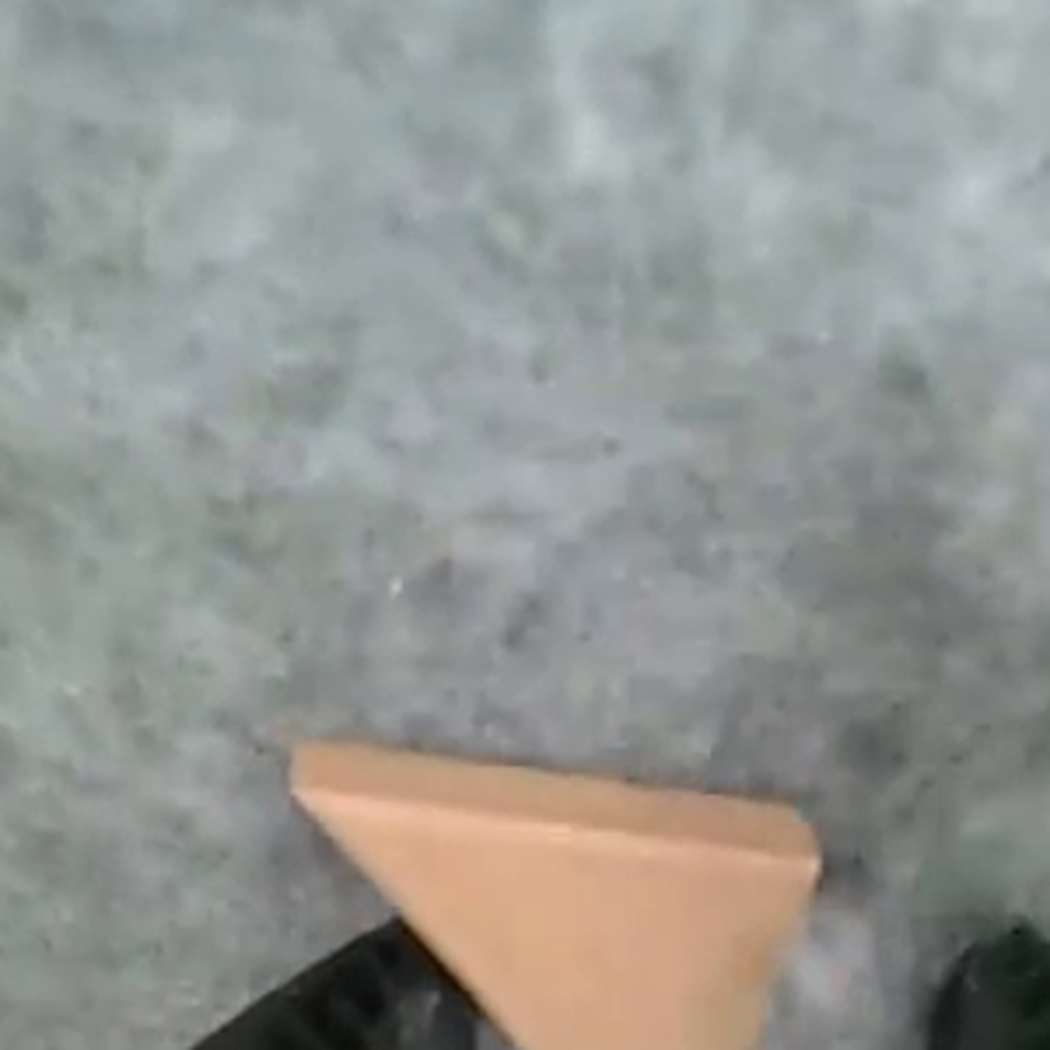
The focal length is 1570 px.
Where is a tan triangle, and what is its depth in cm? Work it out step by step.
Location: (593, 918)
Endpoints: (479, 1003), (716, 795)
Size in the image = sqrt((716 - 479)**2 + (1003 - 795)**2) = 315 px
Physical size ~ 2.3 cm
Distance from the camera = focal length * physical size / size in the image = 1570 * 2.3 / 315 = 11.5 cm
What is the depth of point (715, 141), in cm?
9.2
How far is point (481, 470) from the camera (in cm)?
10.1
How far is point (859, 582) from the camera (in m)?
0.104
